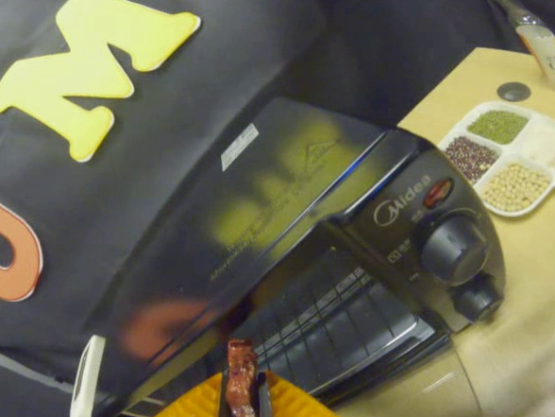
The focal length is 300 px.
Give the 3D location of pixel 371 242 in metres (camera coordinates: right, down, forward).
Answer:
(0.037, 0.014, 0.116)

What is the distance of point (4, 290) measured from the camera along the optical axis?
1.613ft

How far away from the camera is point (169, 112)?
1.545 ft

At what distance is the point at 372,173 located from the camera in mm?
111

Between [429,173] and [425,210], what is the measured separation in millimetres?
18

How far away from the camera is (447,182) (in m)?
0.11

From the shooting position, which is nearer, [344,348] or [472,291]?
[472,291]

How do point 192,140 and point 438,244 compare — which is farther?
point 192,140

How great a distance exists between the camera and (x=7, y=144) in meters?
0.41

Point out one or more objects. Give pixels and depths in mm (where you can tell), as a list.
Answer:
- wire rack (331,322)
- food (243,383): 107 mm
- oven (294,222): 129 mm
- bottle (544,44)

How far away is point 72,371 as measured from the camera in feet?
2.03

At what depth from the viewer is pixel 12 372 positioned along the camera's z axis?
0.53 metres

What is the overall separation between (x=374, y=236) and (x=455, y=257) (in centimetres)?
3.9

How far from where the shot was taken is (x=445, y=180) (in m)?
0.11

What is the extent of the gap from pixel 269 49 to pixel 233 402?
1.782 feet

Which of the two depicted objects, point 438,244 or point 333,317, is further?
point 333,317

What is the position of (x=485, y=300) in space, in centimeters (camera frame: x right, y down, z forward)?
(12.9, 5.5, 14.4)

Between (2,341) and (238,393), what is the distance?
96.9 cm
